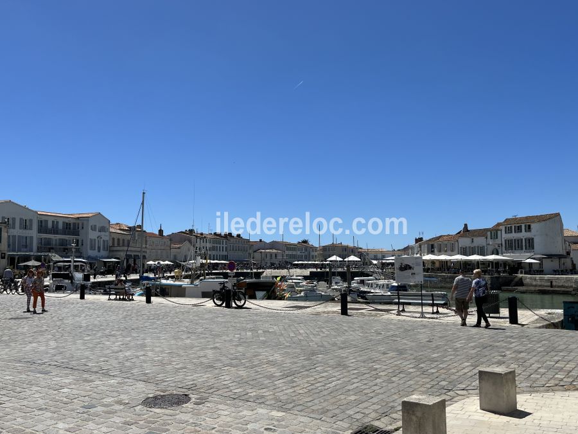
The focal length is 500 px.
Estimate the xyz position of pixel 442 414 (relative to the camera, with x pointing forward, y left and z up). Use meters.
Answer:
(4.88, -1.53, -1.97)

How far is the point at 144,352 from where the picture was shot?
36.2ft

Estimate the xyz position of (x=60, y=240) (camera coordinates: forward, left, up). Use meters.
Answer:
(75.96, 33.95, -3.59)

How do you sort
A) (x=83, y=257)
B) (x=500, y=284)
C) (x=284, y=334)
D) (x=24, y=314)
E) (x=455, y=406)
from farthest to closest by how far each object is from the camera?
1. (x=83, y=257)
2. (x=500, y=284)
3. (x=24, y=314)
4. (x=284, y=334)
5. (x=455, y=406)

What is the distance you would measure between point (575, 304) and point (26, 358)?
48.8ft

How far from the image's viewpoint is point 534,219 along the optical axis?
67353 mm

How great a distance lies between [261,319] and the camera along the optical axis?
1791cm

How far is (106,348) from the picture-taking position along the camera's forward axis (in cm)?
1155

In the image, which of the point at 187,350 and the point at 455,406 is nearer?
the point at 455,406

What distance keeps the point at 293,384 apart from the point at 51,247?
7461 cm

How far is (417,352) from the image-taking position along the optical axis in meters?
10.5

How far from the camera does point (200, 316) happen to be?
1938cm

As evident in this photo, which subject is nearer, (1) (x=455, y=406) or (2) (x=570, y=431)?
(2) (x=570, y=431)

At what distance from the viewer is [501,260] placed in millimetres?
62133

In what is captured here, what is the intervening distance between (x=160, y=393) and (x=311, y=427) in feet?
8.67

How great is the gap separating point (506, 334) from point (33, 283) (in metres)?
18.0

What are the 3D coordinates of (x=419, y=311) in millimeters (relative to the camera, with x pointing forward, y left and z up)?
(21191, -5617, -4077)

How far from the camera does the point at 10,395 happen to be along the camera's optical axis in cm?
721

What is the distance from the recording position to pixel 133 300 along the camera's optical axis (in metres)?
28.6

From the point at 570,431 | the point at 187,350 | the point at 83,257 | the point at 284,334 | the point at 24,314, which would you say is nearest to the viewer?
the point at 570,431

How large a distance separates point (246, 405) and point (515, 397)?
11.4ft

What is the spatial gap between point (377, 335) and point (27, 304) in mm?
16216

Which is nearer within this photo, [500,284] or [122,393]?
[122,393]
